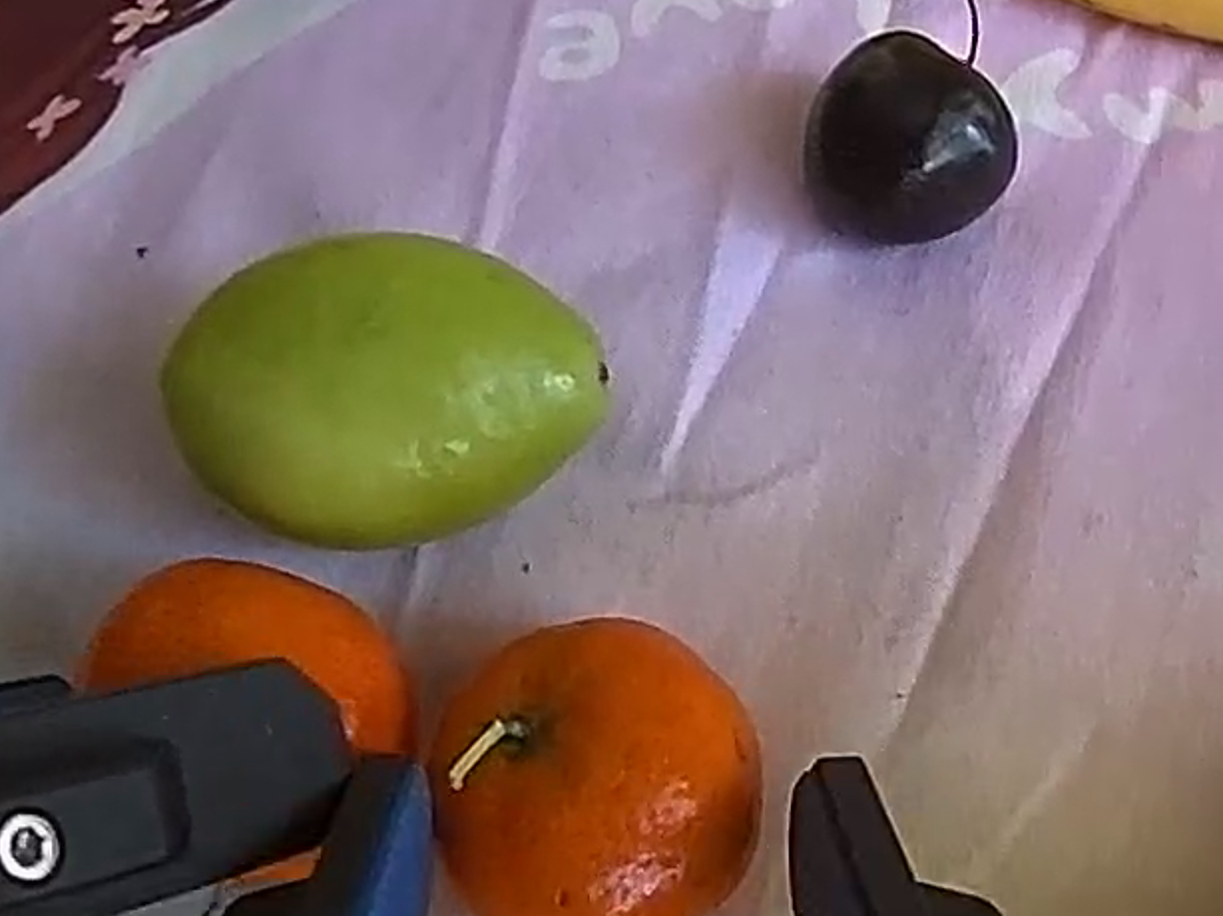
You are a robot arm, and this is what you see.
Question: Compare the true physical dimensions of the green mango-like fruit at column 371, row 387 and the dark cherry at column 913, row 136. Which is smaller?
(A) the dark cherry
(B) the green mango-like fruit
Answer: (A) the dark cherry

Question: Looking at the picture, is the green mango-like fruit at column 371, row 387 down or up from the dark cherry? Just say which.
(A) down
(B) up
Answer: (A) down

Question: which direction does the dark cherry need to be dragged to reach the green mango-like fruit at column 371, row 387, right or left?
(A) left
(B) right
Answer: (A) left

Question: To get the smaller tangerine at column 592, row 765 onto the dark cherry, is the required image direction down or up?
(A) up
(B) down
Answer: (A) up

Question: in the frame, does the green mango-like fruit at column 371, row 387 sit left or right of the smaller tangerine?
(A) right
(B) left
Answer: (B) left

